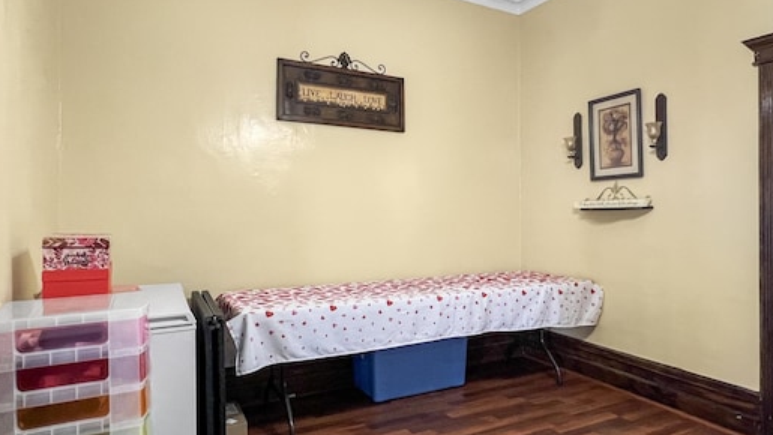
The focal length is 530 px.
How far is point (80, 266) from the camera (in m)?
1.897
